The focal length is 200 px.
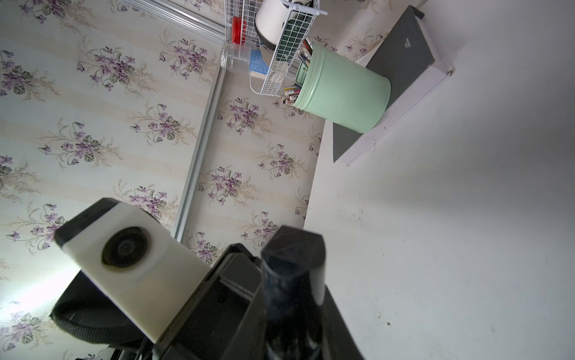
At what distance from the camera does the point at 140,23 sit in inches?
24.74

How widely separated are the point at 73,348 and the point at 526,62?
106.3 centimetres

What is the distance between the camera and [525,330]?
0.18 meters

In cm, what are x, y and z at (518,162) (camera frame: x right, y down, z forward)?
(23.9, -1.6, 21.0)

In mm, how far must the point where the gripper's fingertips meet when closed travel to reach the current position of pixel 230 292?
67

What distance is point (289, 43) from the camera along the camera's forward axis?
0.39 m

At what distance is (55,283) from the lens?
558 mm

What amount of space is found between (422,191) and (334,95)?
0.651ft

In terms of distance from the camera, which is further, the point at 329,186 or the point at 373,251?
the point at 329,186

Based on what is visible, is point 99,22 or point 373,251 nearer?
point 373,251

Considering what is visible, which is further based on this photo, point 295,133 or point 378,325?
point 295,133

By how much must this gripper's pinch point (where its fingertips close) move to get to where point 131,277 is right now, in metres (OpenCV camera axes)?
(-0.083, -0.002, 0.010)

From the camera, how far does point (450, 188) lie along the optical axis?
0.878ft

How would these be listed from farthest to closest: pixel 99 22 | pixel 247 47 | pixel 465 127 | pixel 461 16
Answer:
1. pixel 99 22
2. pixel 247 47
3. pixel 461 16
4. pixel 465 127

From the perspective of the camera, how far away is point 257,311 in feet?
0.24

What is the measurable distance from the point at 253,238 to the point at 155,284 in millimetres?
602

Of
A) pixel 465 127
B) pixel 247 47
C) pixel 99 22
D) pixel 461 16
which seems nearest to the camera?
pixel 465 127

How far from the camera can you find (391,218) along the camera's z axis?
1.135ft

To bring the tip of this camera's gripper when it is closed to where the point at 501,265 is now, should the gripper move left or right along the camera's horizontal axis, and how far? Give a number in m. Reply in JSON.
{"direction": "right", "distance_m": 0.213}

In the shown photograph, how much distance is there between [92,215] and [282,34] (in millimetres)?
384

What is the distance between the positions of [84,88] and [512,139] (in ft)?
3.09

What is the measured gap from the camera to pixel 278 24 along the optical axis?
36.0cm

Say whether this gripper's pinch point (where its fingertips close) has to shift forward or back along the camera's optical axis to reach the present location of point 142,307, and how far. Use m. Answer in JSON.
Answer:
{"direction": "forward", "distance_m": 0.023}

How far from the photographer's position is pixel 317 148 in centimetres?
77.7

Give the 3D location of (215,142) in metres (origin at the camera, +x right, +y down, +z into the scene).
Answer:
(-0.252, -0.113, 0.683)

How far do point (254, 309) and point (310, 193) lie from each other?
2.276 ft

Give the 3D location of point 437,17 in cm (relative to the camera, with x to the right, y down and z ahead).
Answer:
(26.2, -26.7, 35.8)
